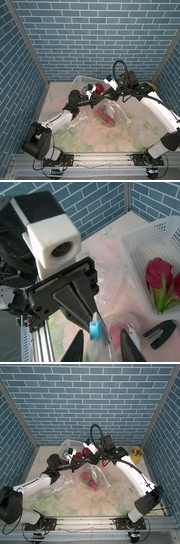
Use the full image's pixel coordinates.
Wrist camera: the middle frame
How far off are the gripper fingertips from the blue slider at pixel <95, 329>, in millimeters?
9 mm
